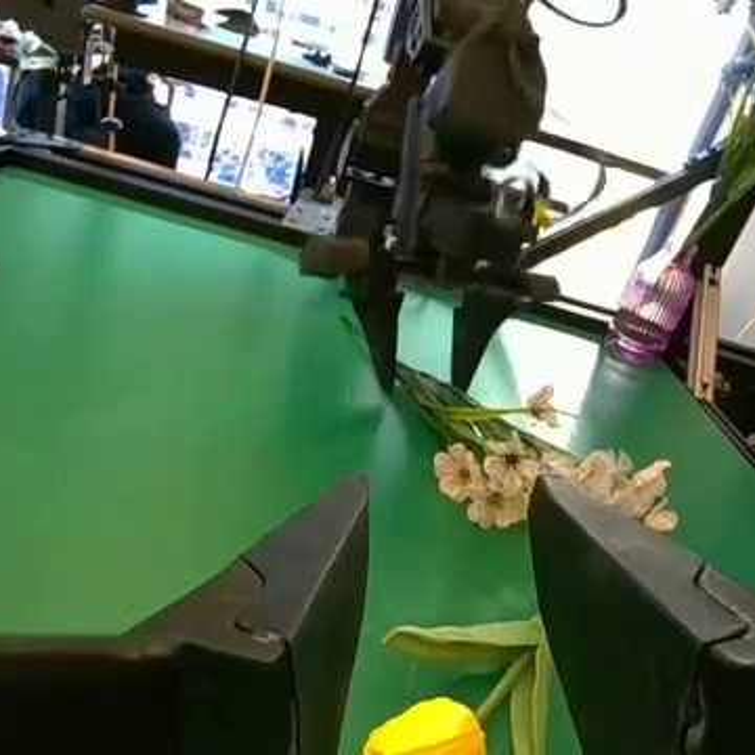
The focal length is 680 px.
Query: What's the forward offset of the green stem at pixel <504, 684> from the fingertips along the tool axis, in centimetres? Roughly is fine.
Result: The green stem at pixel <504, 684>: 13 cm.
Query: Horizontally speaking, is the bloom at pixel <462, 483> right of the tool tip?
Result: yep
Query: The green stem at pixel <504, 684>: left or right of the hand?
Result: Right, as far as I can tell.
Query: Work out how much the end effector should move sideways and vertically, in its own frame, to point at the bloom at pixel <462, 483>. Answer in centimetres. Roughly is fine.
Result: Move 3 cm right and 14 cm down.
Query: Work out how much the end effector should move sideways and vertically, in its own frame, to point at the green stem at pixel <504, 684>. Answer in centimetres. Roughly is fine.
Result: Move 4 cm right and 16 cm down.
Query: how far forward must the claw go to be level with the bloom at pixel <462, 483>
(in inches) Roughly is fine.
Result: Around 11 in to go.
